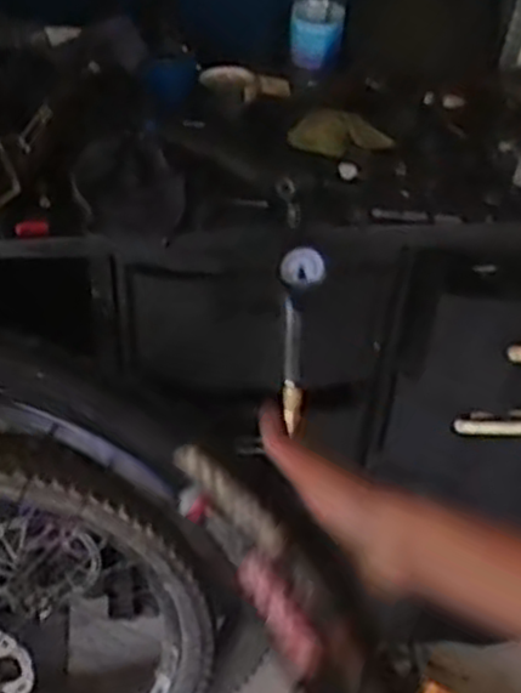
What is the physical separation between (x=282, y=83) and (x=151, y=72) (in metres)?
0.19

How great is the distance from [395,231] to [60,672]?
2.872 ft

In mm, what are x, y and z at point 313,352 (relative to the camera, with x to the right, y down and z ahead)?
(65, 4, 1161)

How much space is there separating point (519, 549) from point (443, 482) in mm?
749

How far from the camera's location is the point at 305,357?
1167 mm

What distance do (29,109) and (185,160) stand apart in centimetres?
21.2

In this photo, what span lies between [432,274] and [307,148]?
211 millimetres

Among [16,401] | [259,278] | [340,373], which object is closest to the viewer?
[16,401]

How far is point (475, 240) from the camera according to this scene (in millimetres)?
1040

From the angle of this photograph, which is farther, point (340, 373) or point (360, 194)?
point (340, 373)

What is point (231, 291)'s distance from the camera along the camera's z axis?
40.60 inches

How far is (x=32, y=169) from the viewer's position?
0.98m

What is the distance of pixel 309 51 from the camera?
123.3cm

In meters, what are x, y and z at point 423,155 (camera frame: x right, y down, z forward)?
(0.196, -0.237, 1.098)

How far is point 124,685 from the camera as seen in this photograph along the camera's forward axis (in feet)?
4.62

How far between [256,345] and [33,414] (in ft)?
1.45

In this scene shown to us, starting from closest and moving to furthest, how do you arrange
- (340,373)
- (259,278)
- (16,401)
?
1. (16,401)
2. (259,278)
3. (340,373)

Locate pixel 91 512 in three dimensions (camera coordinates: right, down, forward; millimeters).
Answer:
(-203, 195, 1053)

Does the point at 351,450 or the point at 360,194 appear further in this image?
the point at 351,450

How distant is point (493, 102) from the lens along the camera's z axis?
121.3 cm

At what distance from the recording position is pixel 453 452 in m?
1.29

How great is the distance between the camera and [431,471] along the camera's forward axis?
1319 millimetres
